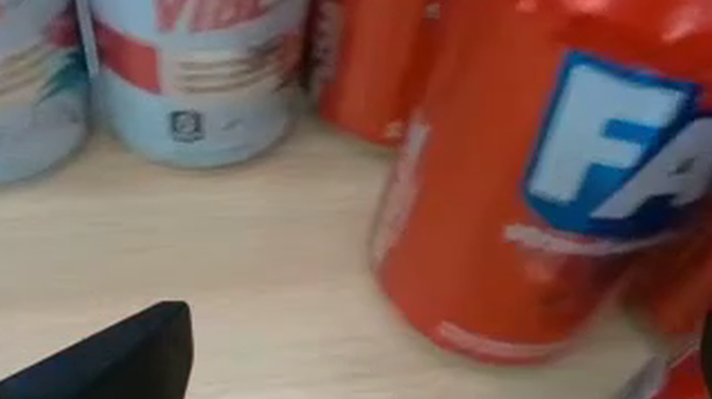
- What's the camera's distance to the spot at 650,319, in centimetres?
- ~19.5 cm
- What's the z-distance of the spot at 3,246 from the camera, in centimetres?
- ~18.2 cm
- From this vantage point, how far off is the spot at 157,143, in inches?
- ~7.8 in
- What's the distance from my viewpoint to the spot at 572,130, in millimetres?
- ~114 mm
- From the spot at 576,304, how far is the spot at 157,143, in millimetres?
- ~117 mm
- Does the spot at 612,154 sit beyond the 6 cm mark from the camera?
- yes
